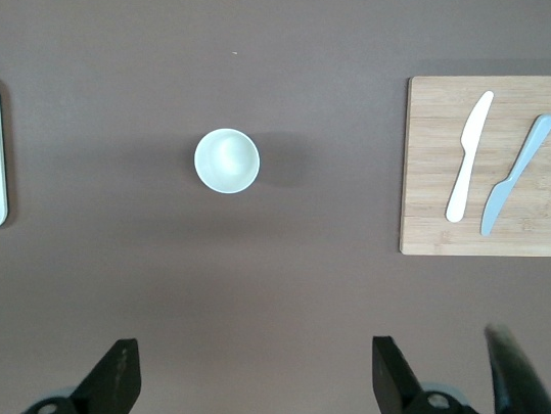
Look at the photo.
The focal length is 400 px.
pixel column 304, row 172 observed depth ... 0.54m
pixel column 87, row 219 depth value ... 0.57m
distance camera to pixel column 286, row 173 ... 0.54m
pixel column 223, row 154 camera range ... 0.54m
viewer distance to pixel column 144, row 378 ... 0.62m
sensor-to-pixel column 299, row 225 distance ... 0.56m
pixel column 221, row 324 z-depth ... 0.59m
